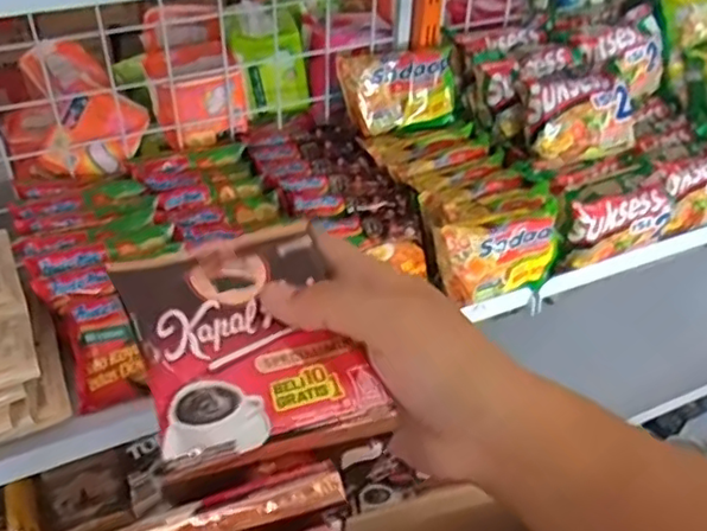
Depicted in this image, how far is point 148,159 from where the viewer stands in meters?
0.824

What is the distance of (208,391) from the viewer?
0.823ft

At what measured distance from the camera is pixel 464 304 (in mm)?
752

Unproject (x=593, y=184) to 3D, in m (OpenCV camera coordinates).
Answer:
(0.269, -0.091, 0.792)

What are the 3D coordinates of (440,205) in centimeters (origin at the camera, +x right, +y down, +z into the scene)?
(9.3, -6.4, 75.4)

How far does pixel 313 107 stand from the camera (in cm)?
91.8

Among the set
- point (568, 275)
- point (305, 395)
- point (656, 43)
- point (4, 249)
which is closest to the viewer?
point (305, 395)

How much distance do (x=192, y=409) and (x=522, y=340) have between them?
167.1 cm

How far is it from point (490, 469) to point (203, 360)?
0.408ft

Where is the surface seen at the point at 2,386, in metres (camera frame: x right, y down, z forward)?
(-0.284, 0.099, 0.573)

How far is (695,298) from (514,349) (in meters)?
0.448

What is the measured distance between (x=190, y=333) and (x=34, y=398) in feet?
1.346

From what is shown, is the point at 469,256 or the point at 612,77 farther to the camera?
the point at 612,77

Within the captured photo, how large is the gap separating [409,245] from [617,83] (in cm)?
32.2

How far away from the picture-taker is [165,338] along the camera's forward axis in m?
0.264

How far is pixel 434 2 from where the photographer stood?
33.37 inches

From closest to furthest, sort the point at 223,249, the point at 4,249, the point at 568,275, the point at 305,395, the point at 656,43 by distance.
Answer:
the point at 305,395
the point at 223,249
the point at 4,249
the point at 568,275
the point at 656,43

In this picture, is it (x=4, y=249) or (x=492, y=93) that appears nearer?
(x=4, y=249)

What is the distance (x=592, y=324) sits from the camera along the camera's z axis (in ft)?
5.847

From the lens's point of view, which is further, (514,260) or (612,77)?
(612,77)

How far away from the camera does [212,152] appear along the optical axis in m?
0.830

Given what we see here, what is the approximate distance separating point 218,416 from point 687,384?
1.766 meters

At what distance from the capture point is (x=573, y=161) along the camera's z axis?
0.811 metres
